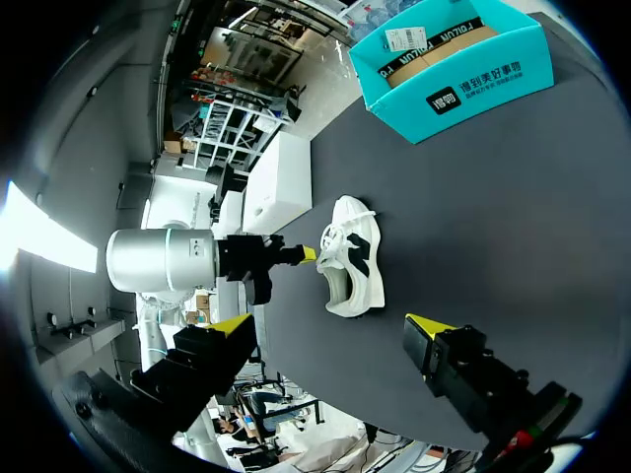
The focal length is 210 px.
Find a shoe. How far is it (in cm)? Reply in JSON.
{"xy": [349, 241], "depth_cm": 44.2}
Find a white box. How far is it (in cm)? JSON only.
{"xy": [279, 181], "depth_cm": 63.3}
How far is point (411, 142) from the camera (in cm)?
39.6
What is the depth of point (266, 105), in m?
2.74
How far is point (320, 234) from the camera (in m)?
0.65
